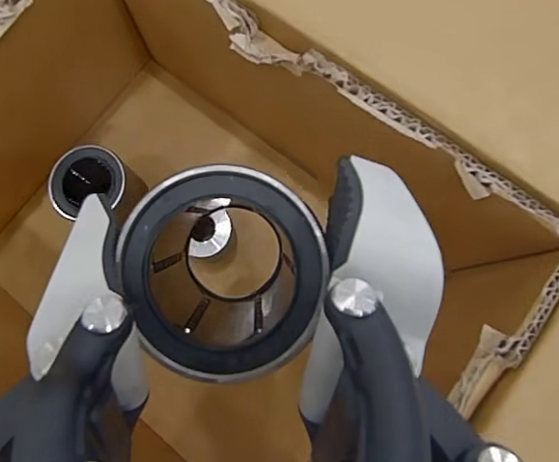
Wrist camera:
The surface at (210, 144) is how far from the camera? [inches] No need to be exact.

Approx. 14 inches.

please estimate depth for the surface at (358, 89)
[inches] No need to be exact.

Approx. 8 inches.

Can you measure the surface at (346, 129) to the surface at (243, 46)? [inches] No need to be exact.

Approx. 3 inches.

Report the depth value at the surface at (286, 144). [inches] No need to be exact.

Approx. 13 inches.

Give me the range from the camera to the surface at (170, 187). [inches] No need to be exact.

Approx. 4 inches.

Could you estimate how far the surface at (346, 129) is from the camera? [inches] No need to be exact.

Approx. 10 inches.

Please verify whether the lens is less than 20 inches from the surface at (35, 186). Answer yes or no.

Yes.

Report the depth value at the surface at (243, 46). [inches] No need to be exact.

Approx. 9 inches.

